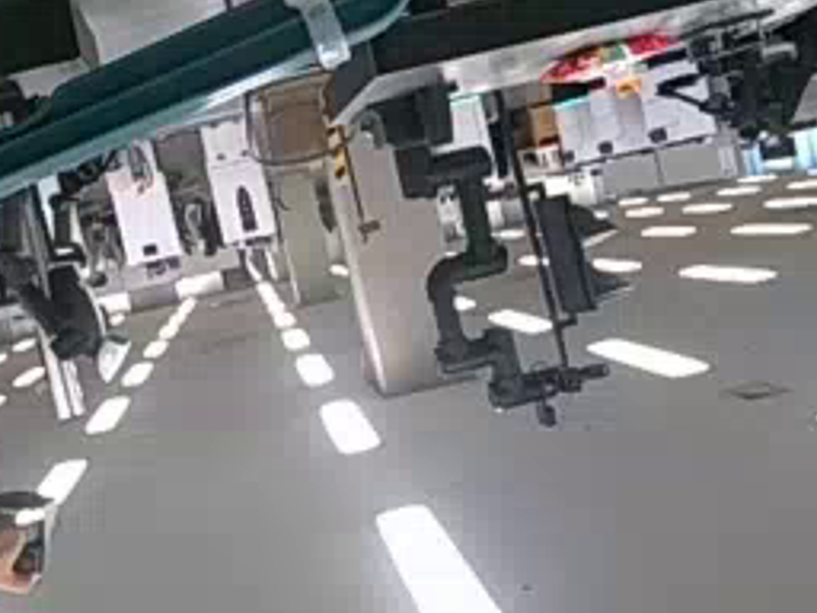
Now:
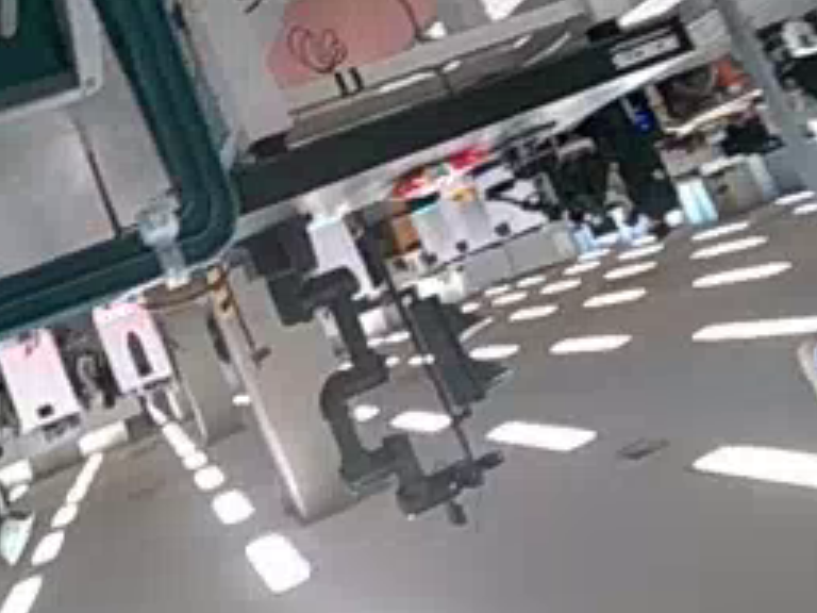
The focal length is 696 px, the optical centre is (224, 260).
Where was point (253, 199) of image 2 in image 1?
[399, 58]
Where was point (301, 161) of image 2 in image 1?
[459, 21]
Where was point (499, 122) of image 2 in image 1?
[703, 3]
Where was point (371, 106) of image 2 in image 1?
out of view
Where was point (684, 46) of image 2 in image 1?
out of view
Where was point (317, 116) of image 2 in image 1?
out of view
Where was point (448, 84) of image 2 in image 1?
out of view
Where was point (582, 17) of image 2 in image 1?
out of view
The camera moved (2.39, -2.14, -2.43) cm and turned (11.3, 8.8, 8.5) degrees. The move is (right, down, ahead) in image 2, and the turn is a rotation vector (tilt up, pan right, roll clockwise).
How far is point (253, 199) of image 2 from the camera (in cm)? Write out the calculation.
Match in image 1: (399, 58)
Lens distortion: small
Without the rotation = (399, 58) rotated by (-11.3, -8.8, -8.5) degrees = (265, 189)
Parallax in x = 265 - 253 = 12 px
Pixels from centre = 265 - 224 = 41 px
Depth = (focal length * move right - pixels from centre * move ahead) / parallax = (696 * 2.39 - 41 * (-2.43)) / 12 = (1663.44 - (-99.63)) / 12 = 1763.07 / 12 = 146.9 cm
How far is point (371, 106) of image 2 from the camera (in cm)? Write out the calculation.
Match in image 1: out of view, so can't triangulate
Depth: about 163.3 cm
